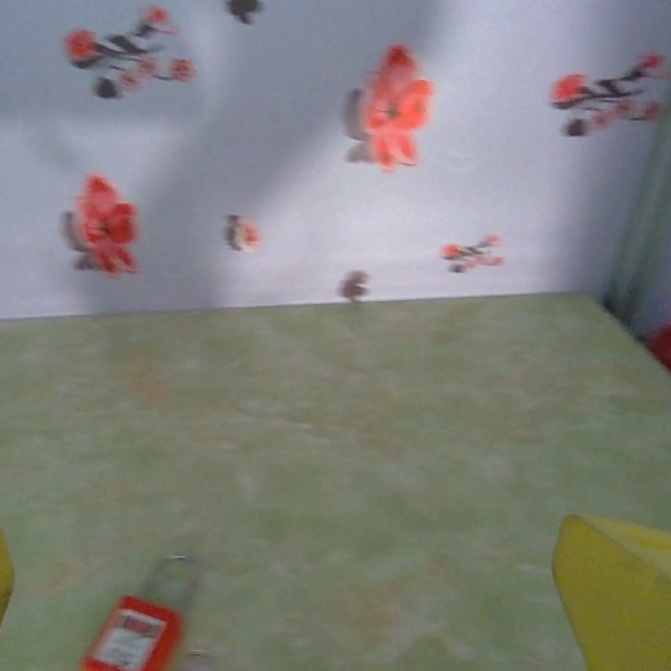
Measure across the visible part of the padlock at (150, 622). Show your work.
Actual size: about 4.3 cm
Edge pixels: (118, 604), (181, 640)
Size in the image = sqrt((181 - 118)^2 + (640 - 604)^2) = 73 px
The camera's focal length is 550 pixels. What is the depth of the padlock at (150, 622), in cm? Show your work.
Depth = focal length * actual size / size in the image = 550 * 4.3 / 73 = 32.4 cm
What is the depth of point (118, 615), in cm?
32.0
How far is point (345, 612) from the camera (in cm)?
33.5
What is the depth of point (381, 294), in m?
0.659
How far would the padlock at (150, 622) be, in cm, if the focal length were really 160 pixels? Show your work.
Depth = focal length * actual size / size in the image = 160 * 4.3 / 73 = 9.4 cm
